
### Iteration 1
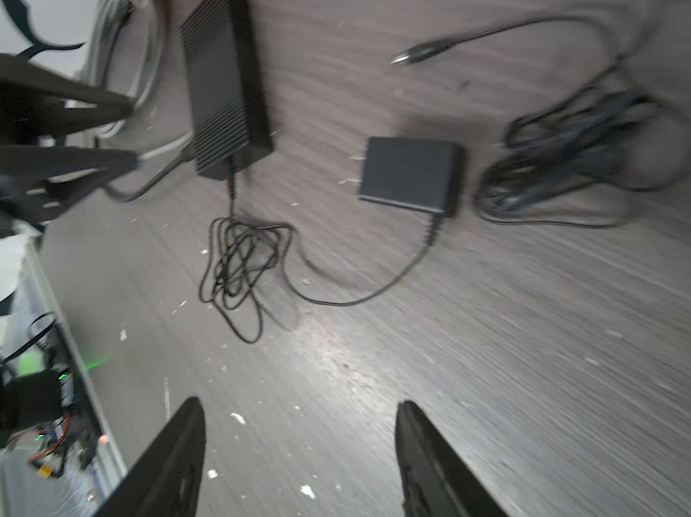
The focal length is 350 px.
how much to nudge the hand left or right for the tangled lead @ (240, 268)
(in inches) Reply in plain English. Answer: 1.8 inches left.
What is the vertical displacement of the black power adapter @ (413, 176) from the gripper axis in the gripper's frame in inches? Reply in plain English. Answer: Jog 0.9 inches up.
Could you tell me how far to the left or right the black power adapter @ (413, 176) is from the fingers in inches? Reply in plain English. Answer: Looks like 2.4 inches right.

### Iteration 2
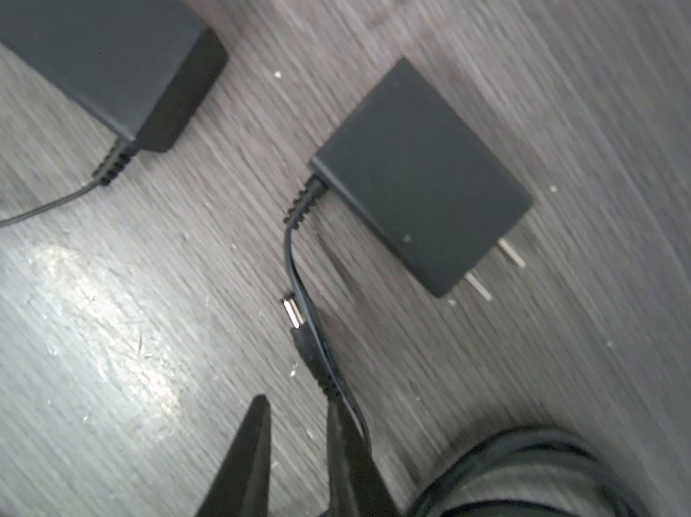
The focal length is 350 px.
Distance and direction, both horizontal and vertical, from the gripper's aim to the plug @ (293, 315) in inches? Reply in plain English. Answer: It needs 0.0 inches left and 0.3 inches up.
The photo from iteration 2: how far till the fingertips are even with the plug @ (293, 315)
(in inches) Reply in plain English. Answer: 1.2 inches along the approach axis.
